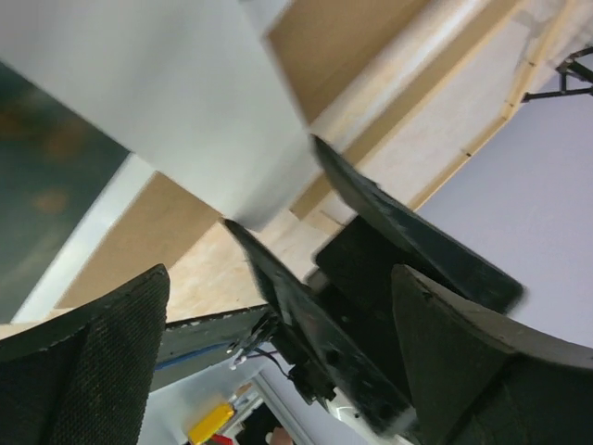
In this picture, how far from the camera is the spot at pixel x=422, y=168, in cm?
57.4 centimeters
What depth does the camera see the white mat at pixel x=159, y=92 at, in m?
0.101 meters
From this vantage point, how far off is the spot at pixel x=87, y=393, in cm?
8.3 centimeters
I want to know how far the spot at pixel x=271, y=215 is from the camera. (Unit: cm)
22.9 centimeters
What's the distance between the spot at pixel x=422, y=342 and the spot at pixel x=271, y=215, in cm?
12.9 centimeters
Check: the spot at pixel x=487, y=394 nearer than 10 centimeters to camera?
Yes
